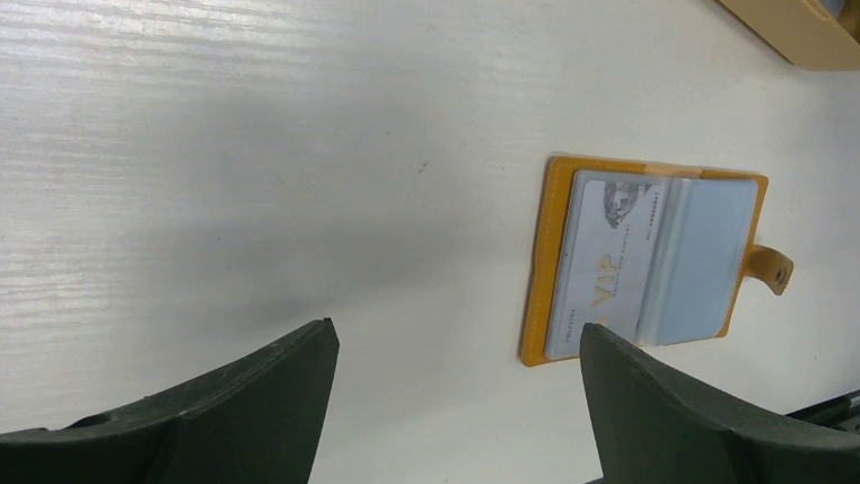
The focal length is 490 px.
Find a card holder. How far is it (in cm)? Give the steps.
Pixel: (705, 256)
Endpoints: (654, 344), (669, 166)
Size in pixels = √((669 − 654)² + (344 − 166)²) = 179 px
True size ≈ 9.9 cm
Depth = focal length × true size / size in pixels = 490 × 9.9 / 179 = 27.1 cm
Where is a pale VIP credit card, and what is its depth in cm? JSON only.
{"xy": [616, 198], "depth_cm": 23.4}
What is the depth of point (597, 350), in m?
0.13
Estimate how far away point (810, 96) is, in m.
0.29
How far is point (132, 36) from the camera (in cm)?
14.2
